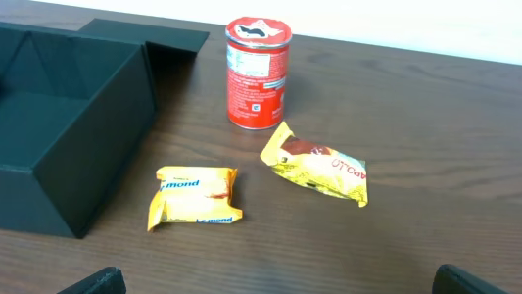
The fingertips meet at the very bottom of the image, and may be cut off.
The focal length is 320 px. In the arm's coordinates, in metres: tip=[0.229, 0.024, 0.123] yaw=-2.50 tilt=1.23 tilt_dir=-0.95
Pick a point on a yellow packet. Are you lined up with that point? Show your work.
Yellow packet: pixel (193, 196)
Going straight down, the gripper lands: below the picture
Error right in the picture ≈ -0.061 m
Error up in the picture ≈ 0.130 m
Picture right, in the arm's axes = (cos(yaw), sin(yaw)) = (cos(-2.50), sin(-2.50)) = (-0.801, -0.598)
Picture up, in the arm's axes = (-sin(yaw), cos(yaw)) = (0.598, -0.801)
Move = error right · picture right + error up · picture up = -0.061 · (-0.801, -0.598) + 0.130 · (0.598, -0.801) = (0.127, -0.068) m
Target = tip + move = (0.229, 0.024) + (0.127, -0.068) = (0.356, -0.044) m
Distance to move = √(0.127² + (-0.068)²) = 0.144 m
Lined up (within 0.02 m)? 0.144 ≥ 0.02, so no
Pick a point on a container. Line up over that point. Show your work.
Container: pixel (259, 35)
Going straight down, the gripper lands: below the picture
Error right in the picture ≈ -0.017 m
Error up in the picture ≈ 0.273 m
Picture right, in the arm's axes = (cos(yaw), sin(yaw)) = (cos(-2.50), sin(-2.50)) = (-0.801, -0.598)
Picture up, in the arm's axes = (-sin(yaw), cos(yaw)) = (0.598, -0.801)
Move = error right · picture right + error up · picture up = -0.017 · (-0.801, -0.598) + 0.273 · (0.598, -0.801) = (0.177, -0.209) m
Target = tip + move = (0.229, 0.024) + (0.177, -0.209) = (0.406, -0.185) m
Distance to move = √(0.177² + (-0.209)²) = 0.274 m
Lined up before moving (within 0.02 m)? 0.274 ≥ 0.02, so no
